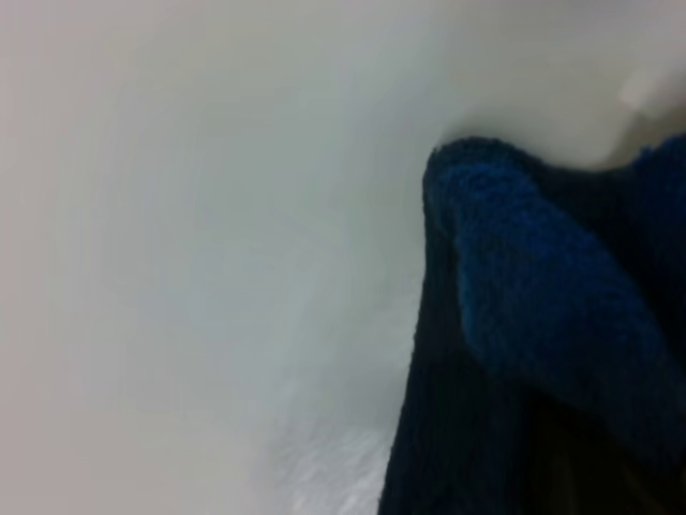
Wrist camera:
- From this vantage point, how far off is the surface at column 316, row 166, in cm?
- 13.0 cm.
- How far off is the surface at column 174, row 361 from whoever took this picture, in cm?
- 14.1 cm.
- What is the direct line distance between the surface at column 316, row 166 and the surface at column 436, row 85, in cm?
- 2.8 cm.
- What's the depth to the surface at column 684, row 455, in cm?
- 10.5 cm.
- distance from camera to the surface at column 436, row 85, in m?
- 0.125 m.
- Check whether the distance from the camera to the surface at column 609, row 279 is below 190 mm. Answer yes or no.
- Yes.
